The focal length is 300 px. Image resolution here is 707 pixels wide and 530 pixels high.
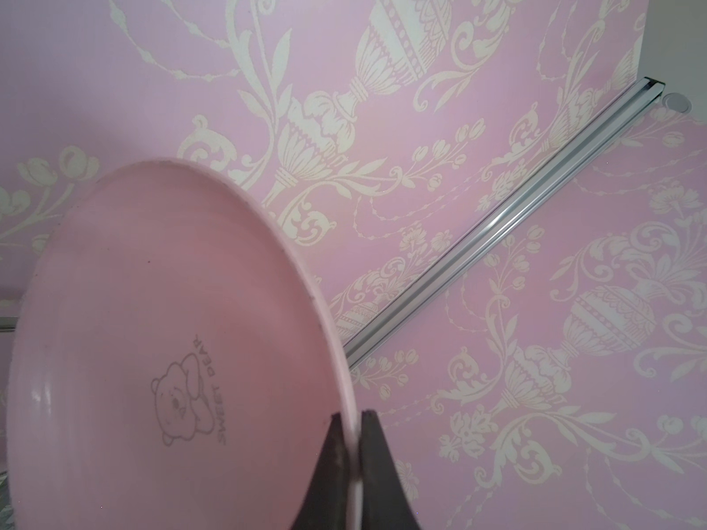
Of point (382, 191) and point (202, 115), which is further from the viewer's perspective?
point (382, 191)

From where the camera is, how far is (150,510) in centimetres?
13.9

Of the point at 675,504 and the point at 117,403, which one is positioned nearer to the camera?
the point at 117,403

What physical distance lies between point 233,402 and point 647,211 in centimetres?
54.9

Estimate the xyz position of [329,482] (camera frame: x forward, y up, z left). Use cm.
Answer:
(6.7, -4.5, 0.5)

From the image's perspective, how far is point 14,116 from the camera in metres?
0.184

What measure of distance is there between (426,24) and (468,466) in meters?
0.509

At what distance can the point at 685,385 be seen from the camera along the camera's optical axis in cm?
34.3

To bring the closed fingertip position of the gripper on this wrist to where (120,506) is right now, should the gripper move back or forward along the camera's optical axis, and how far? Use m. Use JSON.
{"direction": "forward", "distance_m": 0.049}

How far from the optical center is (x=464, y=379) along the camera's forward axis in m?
0.469

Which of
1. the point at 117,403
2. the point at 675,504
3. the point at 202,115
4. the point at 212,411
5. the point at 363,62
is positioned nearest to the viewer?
the point at 212,411

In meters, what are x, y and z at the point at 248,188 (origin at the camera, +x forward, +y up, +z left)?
(0.283, 0.069, 0.100)

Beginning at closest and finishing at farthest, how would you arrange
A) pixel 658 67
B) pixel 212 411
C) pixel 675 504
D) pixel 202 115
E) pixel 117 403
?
pixel 212 411 < pixel 117 403 < pixel 202 115 < pixel 675 504 < pixel 658 67

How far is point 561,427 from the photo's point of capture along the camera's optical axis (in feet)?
1.277

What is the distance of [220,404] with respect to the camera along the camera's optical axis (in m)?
0.129

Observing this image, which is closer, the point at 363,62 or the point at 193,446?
the point at 193,446

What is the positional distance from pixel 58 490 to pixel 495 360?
473 millimetres

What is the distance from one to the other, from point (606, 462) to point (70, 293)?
1.745 ft

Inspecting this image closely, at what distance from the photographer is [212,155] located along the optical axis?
25.1cm

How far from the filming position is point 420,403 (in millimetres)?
492

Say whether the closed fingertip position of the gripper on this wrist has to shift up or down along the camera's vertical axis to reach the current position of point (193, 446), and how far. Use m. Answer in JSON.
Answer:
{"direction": "down", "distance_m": 0.027}

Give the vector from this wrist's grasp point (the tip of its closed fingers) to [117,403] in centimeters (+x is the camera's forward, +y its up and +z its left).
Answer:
(5.8, -1.8, 12.0)

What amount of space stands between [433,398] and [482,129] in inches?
14.91

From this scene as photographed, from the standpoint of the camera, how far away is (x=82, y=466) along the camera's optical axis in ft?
0.502

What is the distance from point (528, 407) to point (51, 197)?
55.4 cm

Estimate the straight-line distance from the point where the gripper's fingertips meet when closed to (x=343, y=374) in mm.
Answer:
25

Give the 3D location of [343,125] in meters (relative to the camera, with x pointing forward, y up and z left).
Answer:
(0.285, 0.127, 0.010)
